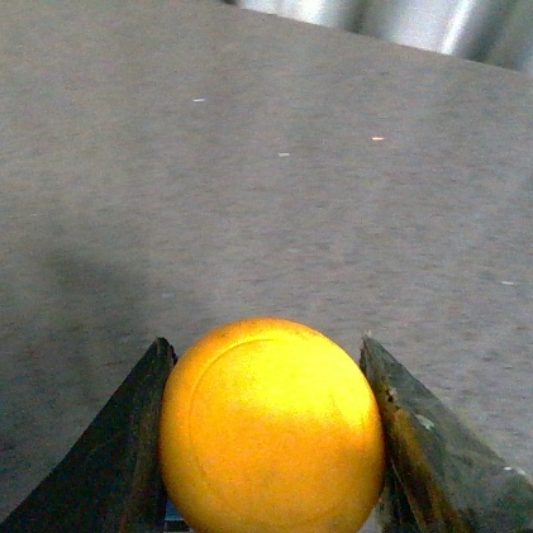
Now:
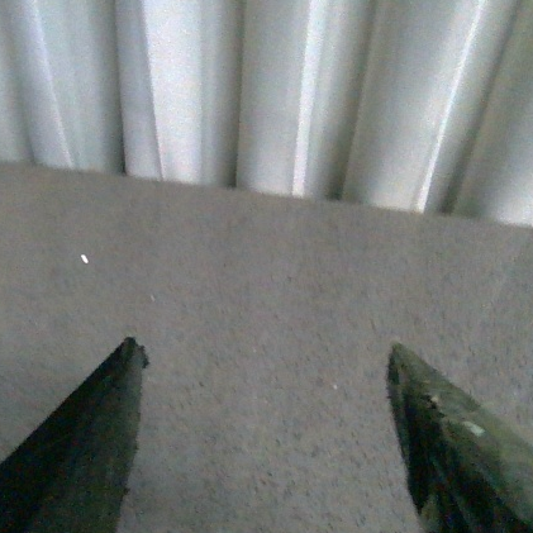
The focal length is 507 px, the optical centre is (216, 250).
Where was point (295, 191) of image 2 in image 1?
[443, 45]
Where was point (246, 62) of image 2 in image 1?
out of view
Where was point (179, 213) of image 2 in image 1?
[301, 56]
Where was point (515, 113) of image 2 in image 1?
out of view
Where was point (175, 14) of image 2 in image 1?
out of view
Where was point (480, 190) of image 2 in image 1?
out of view
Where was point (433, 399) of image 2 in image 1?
on the gripper
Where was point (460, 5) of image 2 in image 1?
out of view
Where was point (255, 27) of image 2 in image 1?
out of view
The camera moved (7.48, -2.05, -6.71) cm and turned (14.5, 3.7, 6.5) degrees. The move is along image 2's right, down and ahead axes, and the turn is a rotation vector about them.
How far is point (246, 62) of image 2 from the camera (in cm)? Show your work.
Same point in image 1: out of view, so can't triangulate
Estimated depth ~ 52.0 cm
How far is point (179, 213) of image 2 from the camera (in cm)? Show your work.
Same point in image 1: (301, 56)
Lens distortion: small
With the camera's turn undone = (301, 56) rotated by (-14.5, -3.7, -6.5) degrees = (249, 188)
Shift in x = 249 - 179 = 70 px
Pixels from centre = 249 - 216 = 33 px
Depth = (focal length * move right - pixels from centre * move ahead) / shift = (507 * 7.48 - 33 * (-6.71)) / 70 = (3792.36 - (-221.43)) / 70 = 4013.79 / 70 = 57.3 cm
